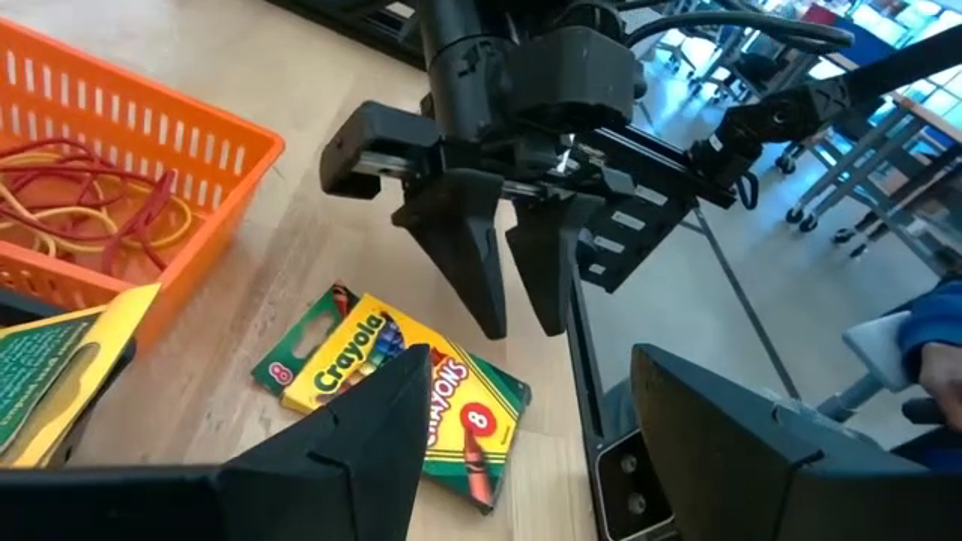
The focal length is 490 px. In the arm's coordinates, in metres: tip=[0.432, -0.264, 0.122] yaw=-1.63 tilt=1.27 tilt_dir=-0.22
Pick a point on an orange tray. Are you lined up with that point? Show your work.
Orange tray: pixel (71, 96)
Spot straight below the gripper: below the image
Offset right in the image ≈ -0.182 m
Offset up in the image ≈ 0.151 m
Image right, in the arm's axes = (cos(yaw), sin(yaw)) = (cos(-1.63), sin(-1.63)) = (-0.059, -0.998)
Image up, in the arm's axes = (-sin(yaw), cos(yaw)) = (0.998, -0.059)
Move = offset right × image right + offset up × image up = -0.182 × (-0.059, -0.998) + 0.151 × (0.998, -0.059) = (0.161, 0.173) m
Goal = tip + move = (0.432, -0.264) + (0.161, 0.173) = (0.593, -0.091) m
Distance to move = √(0.161² + 0.173²) = 0.236 m
Lined up (within 0.02 m)? 0.236 ≥ 0.02, so no
